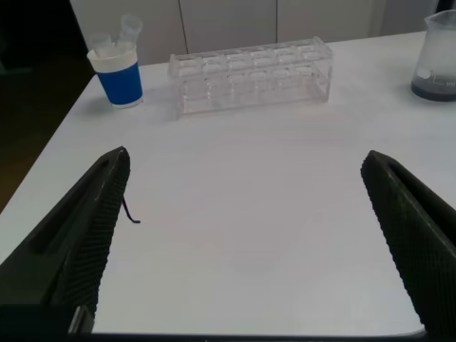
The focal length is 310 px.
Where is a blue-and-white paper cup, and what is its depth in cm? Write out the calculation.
Position in the image: (115, 67)
Edges: (112, 57), (120, 107)
Apparent size = √((120 - 112)² + (107 - 57)²) = 51 px
Physical size ≈ 8.4 cm
Depth = focal length × physical size / apparent size = 310 × 8.4 / 51 = 51.1 cm
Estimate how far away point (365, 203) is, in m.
0.312
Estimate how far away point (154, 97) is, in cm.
54.6
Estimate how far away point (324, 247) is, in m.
0.280
